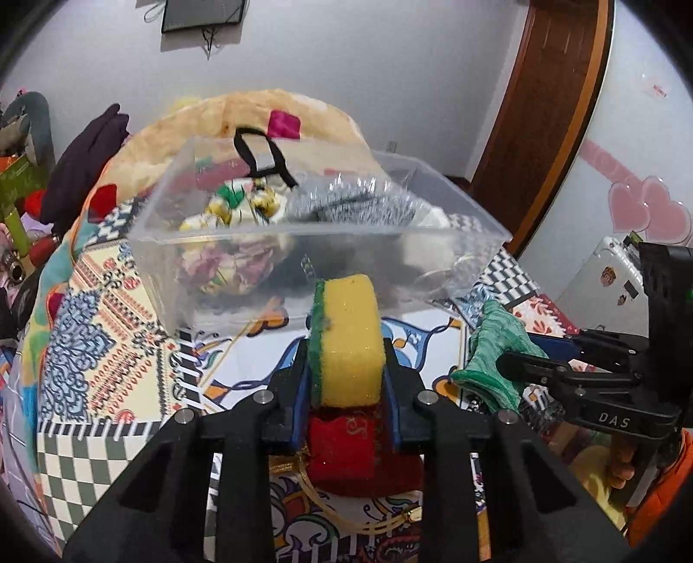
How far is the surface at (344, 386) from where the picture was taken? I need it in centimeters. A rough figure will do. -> Depth: 10 centimeters.
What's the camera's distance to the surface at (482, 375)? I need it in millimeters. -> Looks like 138 millimeters.
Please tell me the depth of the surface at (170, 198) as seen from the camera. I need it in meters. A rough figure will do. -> The depth is 0.14 meters.
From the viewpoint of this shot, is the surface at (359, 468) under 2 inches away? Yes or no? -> no
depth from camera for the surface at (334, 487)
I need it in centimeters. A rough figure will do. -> 10 centimeters or so.
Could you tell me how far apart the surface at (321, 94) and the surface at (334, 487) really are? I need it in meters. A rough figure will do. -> roughly 1.60 meters
